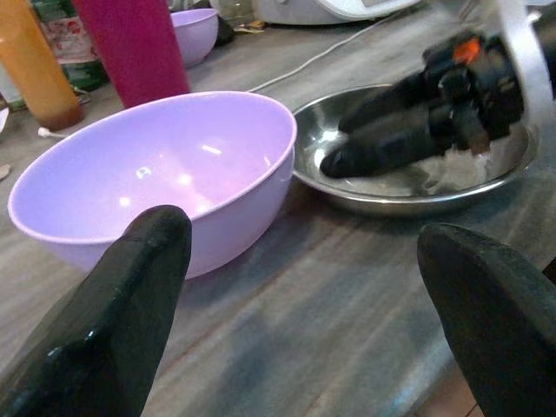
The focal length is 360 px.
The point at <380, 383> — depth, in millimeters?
132 millimetres.
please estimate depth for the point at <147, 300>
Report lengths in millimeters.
68 millimetres.
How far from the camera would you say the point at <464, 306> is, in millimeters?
77 millimetres.
